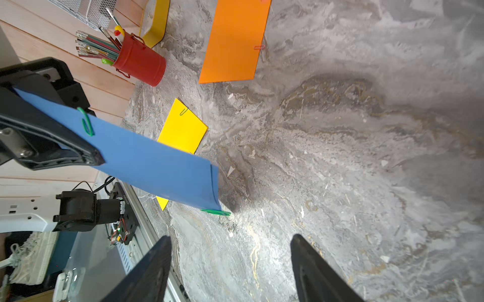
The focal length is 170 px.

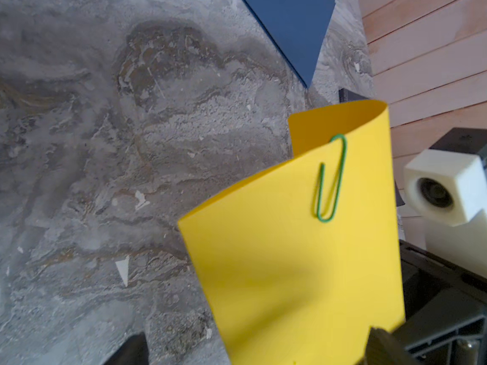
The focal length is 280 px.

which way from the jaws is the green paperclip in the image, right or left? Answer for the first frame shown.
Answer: left
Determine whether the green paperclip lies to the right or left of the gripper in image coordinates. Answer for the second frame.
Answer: right
